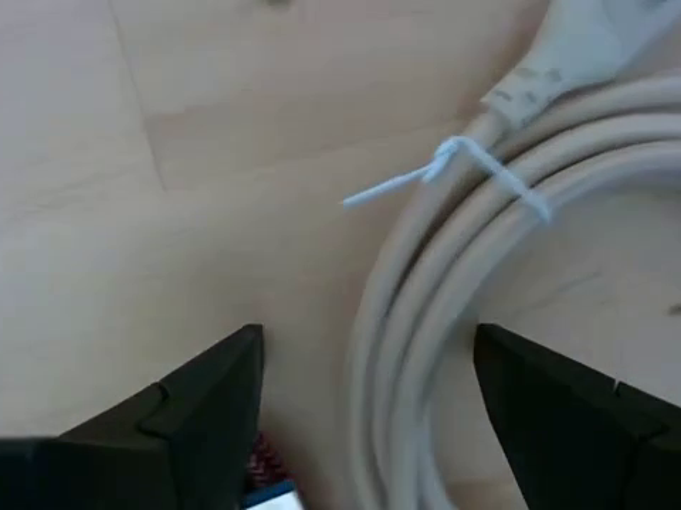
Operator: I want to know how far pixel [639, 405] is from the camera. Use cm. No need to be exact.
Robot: 7 centimetres
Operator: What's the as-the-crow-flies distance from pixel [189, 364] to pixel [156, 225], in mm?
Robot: 41 millimetres
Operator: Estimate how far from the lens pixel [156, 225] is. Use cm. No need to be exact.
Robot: 11 centimetres
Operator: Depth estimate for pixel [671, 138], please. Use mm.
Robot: 103 millimetres
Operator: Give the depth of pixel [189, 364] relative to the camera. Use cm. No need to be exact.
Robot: 8 centimetres
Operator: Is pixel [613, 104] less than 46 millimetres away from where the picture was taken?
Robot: nope
